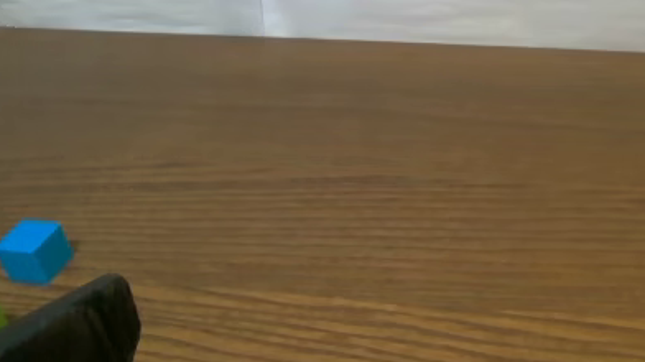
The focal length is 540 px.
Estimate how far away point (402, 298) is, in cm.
31.7
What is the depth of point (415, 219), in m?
0.38
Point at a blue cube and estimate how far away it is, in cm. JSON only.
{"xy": [32, 250], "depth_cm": 31.6}
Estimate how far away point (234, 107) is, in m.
0.51
